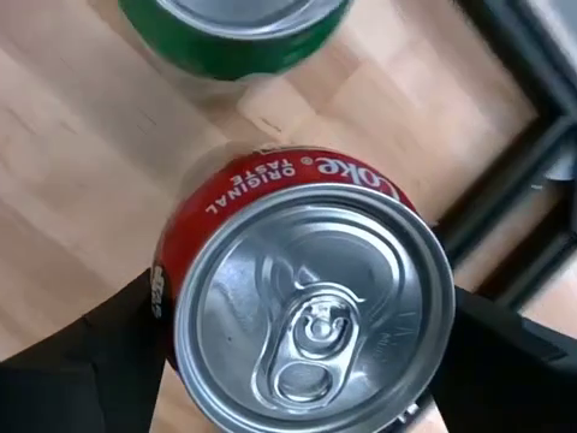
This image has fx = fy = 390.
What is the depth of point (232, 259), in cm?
7.3
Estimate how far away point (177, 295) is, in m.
0.073
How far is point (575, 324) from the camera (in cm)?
27.6
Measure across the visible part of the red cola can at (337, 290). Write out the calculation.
Physical span: about 6.3 cm
Opposite edges: (152, 290), (453, 290)
Span in pixels = 453 - 152 = 301 px
